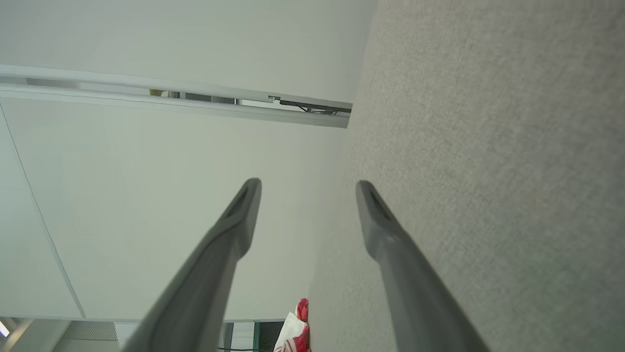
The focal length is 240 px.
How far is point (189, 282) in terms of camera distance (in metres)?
0.066

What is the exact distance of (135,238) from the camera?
82.0 cm

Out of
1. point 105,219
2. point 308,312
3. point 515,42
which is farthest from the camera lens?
point 105,219

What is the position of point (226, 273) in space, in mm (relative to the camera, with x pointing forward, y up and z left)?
(75, -26, 28)

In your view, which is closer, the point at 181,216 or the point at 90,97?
the point at 90,97

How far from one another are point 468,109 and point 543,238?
85mm

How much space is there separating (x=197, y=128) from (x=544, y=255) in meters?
0.773

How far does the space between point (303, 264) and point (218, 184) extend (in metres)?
0.488

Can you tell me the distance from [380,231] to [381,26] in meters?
0.297

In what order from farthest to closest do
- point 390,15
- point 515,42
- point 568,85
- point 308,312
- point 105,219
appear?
point 105,219
point 308,312
point 390,15
point 515,42
point 568,85

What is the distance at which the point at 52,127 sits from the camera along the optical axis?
59.5 cm

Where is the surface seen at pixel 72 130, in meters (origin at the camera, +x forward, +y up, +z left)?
(0.609, 0.166, 0.649)

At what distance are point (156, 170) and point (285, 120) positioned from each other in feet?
1.404

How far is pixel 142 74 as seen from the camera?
58.9 centimetres

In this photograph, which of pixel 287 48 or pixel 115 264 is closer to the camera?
pixel 287 48

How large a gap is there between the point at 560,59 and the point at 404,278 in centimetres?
12.3

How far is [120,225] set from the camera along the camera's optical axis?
0.789 metres

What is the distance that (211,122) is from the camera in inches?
27.31

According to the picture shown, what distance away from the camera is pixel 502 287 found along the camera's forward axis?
121mm

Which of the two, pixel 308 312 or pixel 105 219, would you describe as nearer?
pixel 308 312

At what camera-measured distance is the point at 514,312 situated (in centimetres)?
11.3

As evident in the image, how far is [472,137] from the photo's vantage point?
5.62 inches

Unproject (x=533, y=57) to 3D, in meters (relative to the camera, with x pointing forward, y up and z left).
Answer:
(0.111, 0.066, -0.107)
